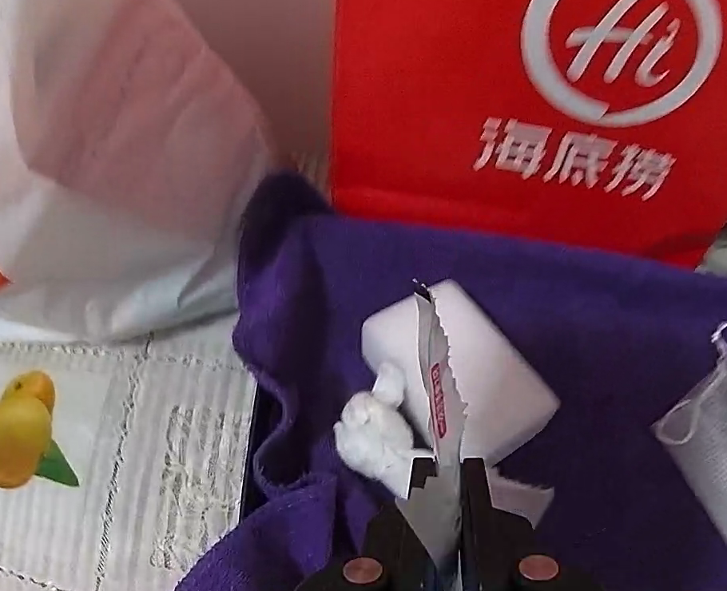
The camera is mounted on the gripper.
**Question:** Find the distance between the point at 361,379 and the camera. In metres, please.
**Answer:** 0.229 m.

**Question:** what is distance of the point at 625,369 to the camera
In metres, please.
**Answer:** 0.239 m.

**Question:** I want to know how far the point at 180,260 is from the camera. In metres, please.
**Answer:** 0.210 m.

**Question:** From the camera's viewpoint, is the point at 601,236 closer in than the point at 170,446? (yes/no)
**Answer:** No.

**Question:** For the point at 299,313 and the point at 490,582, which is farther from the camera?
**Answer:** The point at 299,313.

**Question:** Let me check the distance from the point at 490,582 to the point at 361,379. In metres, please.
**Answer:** 0.165 m.

